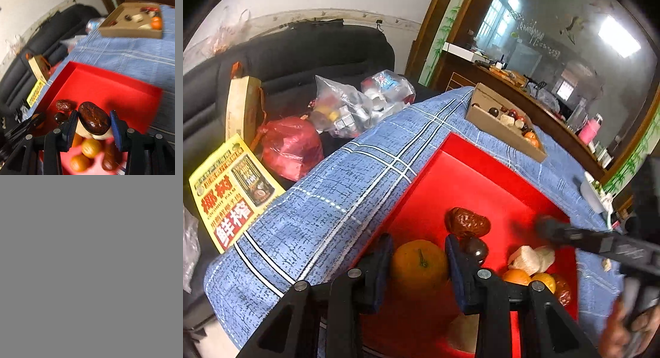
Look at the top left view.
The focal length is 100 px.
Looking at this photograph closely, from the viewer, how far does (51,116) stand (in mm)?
227

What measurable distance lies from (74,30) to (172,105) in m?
1.081

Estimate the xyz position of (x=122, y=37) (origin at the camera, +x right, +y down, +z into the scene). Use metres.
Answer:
(0.103, -0.152, 0.248)

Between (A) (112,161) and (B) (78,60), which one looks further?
(B) (78,60)

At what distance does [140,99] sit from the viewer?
5.92 inches

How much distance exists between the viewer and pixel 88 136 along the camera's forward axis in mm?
142

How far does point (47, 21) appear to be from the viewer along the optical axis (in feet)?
2.883

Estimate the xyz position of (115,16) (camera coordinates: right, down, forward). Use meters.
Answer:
(0.116, -0.310, 0.322)

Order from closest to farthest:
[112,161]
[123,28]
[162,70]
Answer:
[112,161], [162,70], [123,28]

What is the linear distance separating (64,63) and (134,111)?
267mm

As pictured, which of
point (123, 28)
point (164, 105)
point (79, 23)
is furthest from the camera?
point (79, 23)

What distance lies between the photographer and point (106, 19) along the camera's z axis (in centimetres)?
29.1

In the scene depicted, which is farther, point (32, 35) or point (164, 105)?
point (32, 35)

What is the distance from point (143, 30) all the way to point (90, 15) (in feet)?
3.288

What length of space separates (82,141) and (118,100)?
0.333ft

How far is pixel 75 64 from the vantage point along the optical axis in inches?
9.81

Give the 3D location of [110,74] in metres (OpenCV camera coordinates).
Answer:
(0.044, -0.025, 0.179)

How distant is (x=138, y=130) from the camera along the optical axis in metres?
0.127

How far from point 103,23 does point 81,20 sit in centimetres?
82.9

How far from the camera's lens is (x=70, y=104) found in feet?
0.660

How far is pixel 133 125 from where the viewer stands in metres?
0.136

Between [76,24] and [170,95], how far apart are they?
109.7 centimetres

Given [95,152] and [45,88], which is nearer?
[95,152]
